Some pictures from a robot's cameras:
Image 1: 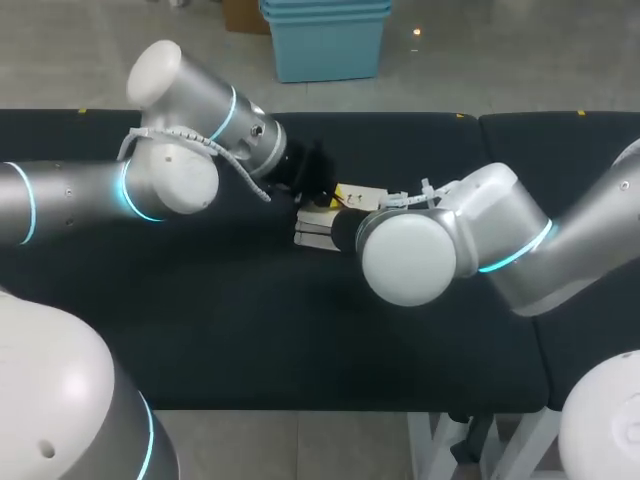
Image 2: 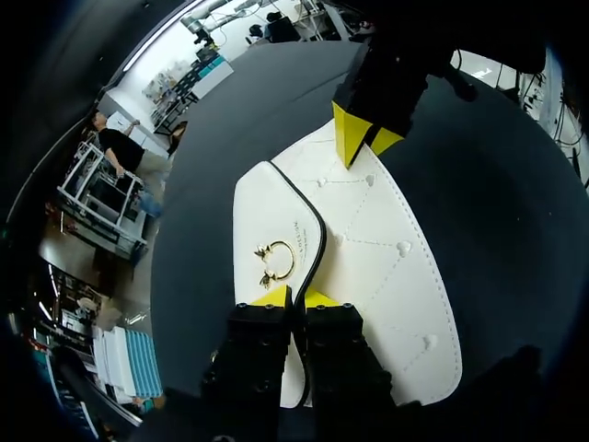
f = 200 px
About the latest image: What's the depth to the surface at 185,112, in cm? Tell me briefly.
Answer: Depth: 395.8 centimeters.
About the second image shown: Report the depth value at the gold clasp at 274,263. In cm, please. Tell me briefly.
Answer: It's roughly 12.4 centimeters from the lens.
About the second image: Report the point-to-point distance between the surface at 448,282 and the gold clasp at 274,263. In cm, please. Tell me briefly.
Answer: It comes to 12.9 centimeters.
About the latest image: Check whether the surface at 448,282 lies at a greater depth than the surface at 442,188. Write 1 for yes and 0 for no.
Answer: 0
